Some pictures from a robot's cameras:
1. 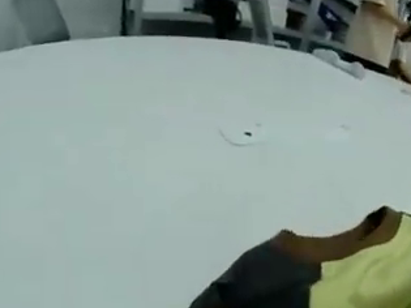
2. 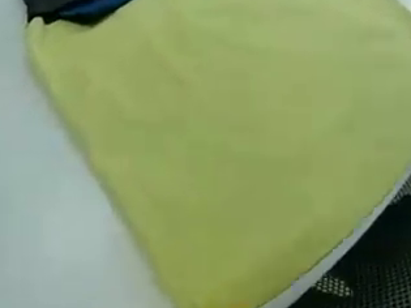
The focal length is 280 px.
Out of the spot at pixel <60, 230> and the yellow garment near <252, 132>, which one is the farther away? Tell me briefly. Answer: It would be the yellow garment near <252, 132>.
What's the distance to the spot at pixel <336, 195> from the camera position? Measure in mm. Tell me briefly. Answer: 141 mm, roughly.
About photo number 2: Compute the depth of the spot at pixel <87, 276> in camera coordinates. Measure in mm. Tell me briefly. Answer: The camera is 115 mm from the spot at pixel <87, 276>.
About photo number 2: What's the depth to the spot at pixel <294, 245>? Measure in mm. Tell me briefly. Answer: Around 129 mm.
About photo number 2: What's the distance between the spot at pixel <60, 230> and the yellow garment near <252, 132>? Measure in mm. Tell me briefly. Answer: ~113 mm
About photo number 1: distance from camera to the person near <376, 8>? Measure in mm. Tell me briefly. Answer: I'd estimate 1194 mm.
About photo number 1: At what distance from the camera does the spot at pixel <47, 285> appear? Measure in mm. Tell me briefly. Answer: It's 152 mm away.
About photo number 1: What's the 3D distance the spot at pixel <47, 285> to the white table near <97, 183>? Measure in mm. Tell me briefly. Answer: Somewhere around 110 mm.
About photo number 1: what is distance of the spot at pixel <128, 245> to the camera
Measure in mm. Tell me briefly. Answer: The depth is 195 mm.
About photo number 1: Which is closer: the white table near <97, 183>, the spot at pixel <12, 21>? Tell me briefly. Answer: The white table near <97, 183> is in front.
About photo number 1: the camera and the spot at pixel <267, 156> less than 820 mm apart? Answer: yes
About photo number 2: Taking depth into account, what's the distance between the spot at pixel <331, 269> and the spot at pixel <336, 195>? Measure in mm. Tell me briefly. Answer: Just about 41 mm.
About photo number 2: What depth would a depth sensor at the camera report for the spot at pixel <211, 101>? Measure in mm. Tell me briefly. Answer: Somewhere near 155 mm.
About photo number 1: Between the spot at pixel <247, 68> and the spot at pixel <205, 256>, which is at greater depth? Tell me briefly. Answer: It would be the spot at pixel <247, 68>.
